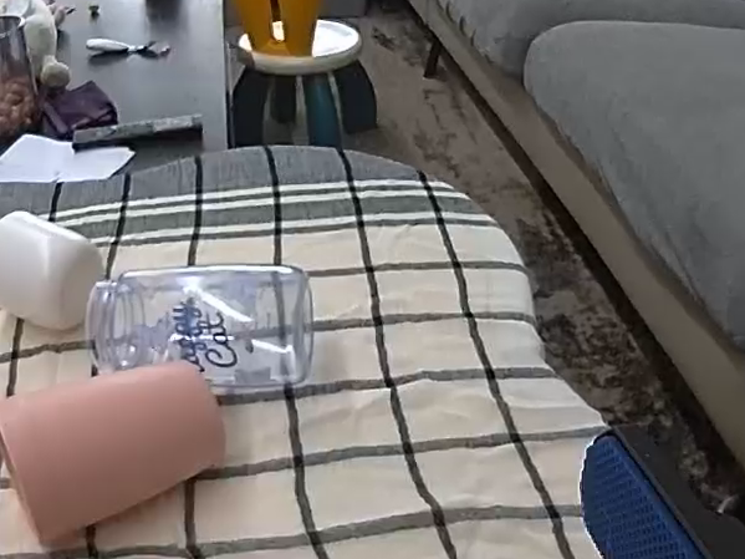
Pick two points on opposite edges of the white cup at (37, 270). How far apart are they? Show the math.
True size ≈ 6.4 cm
Edge pixels: (18, 316), (57, 226)
Apparent size = √((57 - 18)² + (316 - 226)²) = 98 px
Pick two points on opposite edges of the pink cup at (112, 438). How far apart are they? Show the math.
True size ≈ 6.6 cm
Edge pixels: (85, 380), (142, 502)
Apparent size = √((142 - 85)² + (502 - 380)²) = 135 px
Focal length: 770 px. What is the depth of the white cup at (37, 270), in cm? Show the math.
Distance = focal length · true size / apparent size = 770 · 6.4 / 98 = 50.3 cm
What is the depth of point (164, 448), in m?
0.357
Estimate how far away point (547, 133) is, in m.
1.232
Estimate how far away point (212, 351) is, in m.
0.406
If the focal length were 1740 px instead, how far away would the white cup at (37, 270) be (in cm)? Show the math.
Distance = focal length · true size / apparent size = 1740 · 6.4 / 98 = 113.6 cm
